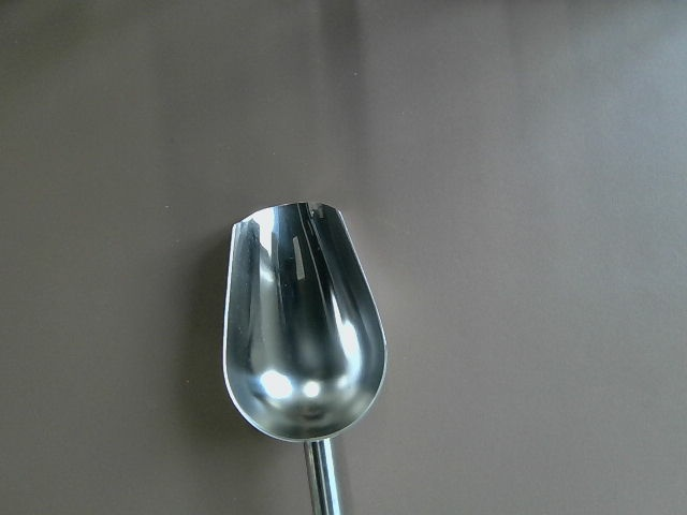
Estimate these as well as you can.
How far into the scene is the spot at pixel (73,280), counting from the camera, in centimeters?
33.4 cm
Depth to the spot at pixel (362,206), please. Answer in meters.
0.326 m
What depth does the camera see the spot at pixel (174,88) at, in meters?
0.330 m
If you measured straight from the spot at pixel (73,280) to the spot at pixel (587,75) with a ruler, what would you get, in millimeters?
365 mm
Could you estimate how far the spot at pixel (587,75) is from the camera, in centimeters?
32.0 cm
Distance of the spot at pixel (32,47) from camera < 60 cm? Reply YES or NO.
YES
